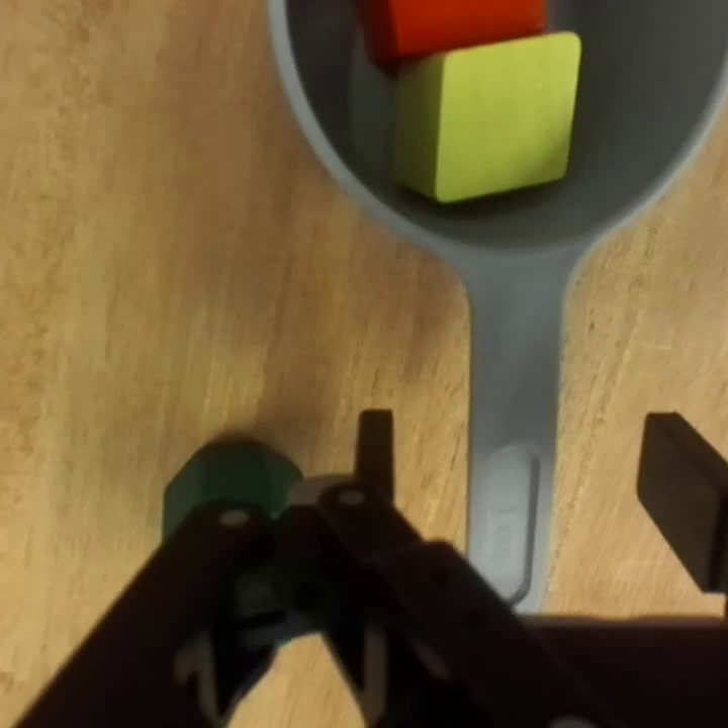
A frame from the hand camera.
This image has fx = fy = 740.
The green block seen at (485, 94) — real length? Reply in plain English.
The estimate for the length of the green block seen at (485, 94) is 4.0 cm.
